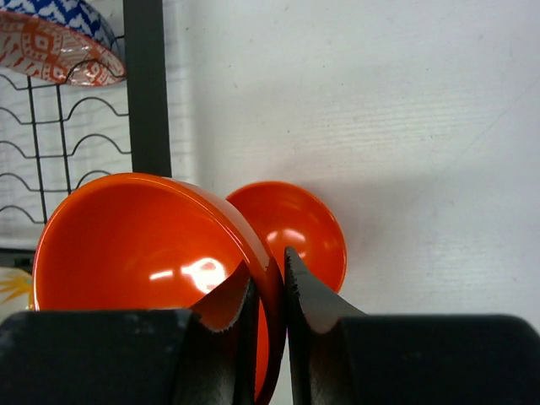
<question>What is the true 3D distance from pixel (418,73) to pixel (342,261)? No need to be exact.</question>
<answer>0.16 metres</answer>
<question>Is the distance from the camera to pixel (342,261) smaller than the distance from the camera to pixel (79,139)? (yes/no)</question>
<answer>yes</answer>
<question>What's the z-distance of pixel (110,384) from the camera? No need to be exact.</question>
<answer>It's about 0.03 metres away.</answer>
<question>Hey, which is nearer the camera, pixel (49,70) or pixel (152,303)?</question>
<answer>I'd say pixel (152,303).</answer>
<question>How far does the camera sit from pixel (418,73)? No need to be exact.</question>
<answer>Roughly 0.26 metres from the viewpoint.</answer>
<question>What's the range from the camera to pixel (48,180)? No need to be exact.</question>
<answer>Somewhere near 0.35 metres.</answer>
<question>I'd like to know the distance between pixel (110,384) and pixel (79,139). No need to be exact.</question>
<answer>Close to 0.37 metres.</answer>
